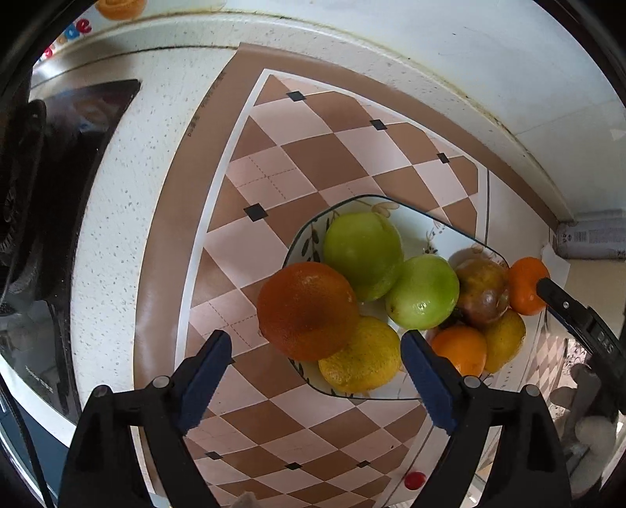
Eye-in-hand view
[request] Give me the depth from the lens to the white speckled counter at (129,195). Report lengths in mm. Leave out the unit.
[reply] 153
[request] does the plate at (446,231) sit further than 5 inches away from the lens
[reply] Yes.
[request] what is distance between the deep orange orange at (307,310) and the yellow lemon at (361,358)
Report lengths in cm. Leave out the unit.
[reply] 5.5
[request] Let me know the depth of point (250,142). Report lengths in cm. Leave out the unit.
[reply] 17.5
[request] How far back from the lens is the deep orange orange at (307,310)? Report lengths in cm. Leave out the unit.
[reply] 10.9
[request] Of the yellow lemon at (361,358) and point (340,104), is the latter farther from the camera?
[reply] Yes.
